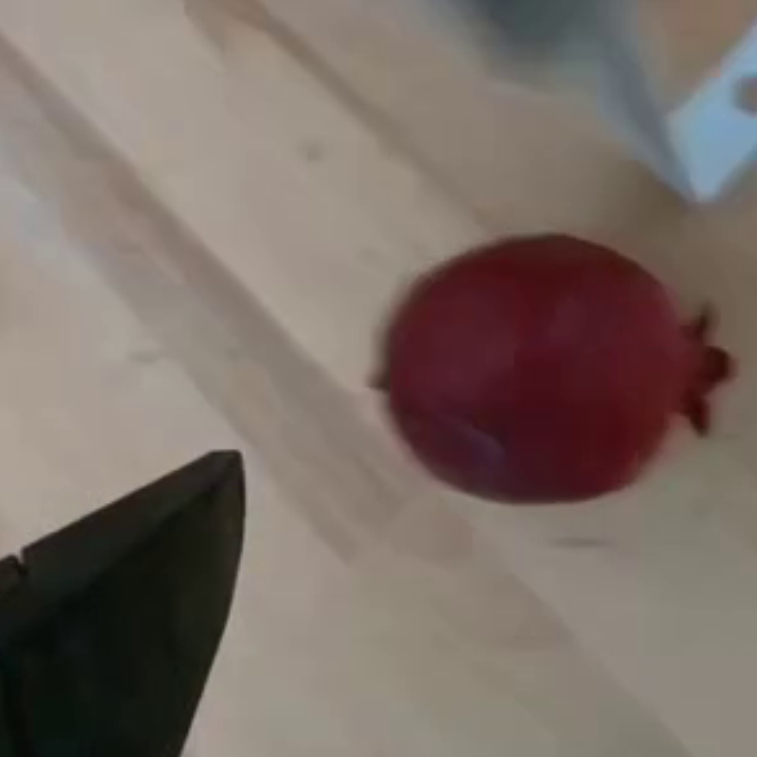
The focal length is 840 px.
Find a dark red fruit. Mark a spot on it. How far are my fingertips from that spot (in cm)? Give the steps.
Where the fingertips would meet: pixel (520, 488), depth ≈ 10.9 cm
Dark red fruit: pixel (549, 362), depth ≈ 11.6 cm
Ahead = object depth - fingertip depth = 11.6 - 10.9 = 0.7 cm
Right of the fingertips ≈ 0.5 cm
Down from the fingertips ≈ -1.6 cm
Distance = √(ahead² + right² + down²) = √(0.7² + 0.5² + (-1.6)²) = 1.8 cm
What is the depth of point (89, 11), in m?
0.187
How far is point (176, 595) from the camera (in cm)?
8.5
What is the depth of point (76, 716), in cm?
6.7
